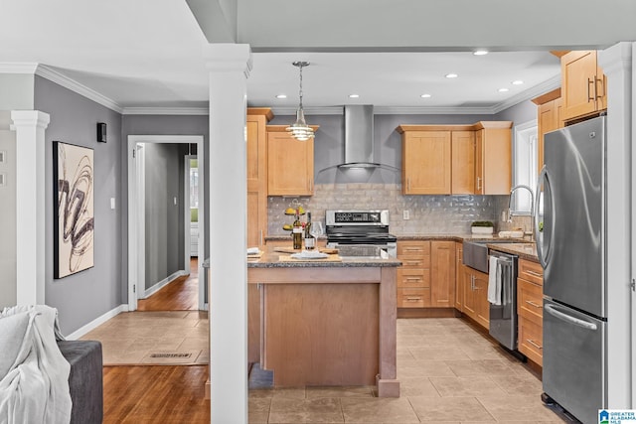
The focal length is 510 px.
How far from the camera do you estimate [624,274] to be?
2633mm

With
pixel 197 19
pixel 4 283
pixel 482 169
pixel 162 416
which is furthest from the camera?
pixel 482 169

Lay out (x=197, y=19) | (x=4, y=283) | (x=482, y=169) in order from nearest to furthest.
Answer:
(x=197, y=19), (x=4, y=283), (x=482, y=169)

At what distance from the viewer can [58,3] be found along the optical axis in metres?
2.96

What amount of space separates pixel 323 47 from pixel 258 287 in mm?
1819

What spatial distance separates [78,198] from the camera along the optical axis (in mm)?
4938

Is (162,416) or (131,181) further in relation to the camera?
(131,181)

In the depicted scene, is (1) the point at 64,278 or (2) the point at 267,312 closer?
(2) the point at 267,312

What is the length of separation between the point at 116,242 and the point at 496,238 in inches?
171

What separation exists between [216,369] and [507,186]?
447cm

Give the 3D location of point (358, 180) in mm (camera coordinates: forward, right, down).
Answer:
(6520, 516, -407)

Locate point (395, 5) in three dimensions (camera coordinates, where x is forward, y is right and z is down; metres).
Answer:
(2.65, 0.40, -1.08)

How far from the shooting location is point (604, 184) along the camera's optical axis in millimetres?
2699

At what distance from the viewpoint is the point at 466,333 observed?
17.0 feet

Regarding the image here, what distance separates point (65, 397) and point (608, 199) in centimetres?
280

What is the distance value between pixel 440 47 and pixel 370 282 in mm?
1580

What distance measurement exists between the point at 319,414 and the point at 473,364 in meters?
1.59

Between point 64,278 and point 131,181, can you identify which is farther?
point 131,181

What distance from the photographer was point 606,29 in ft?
8.75

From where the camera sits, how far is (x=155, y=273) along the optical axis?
7629 mm

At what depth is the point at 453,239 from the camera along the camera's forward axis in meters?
5.87

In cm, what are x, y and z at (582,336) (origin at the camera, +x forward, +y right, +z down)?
(286, 149, 70)

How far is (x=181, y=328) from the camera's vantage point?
539 cm
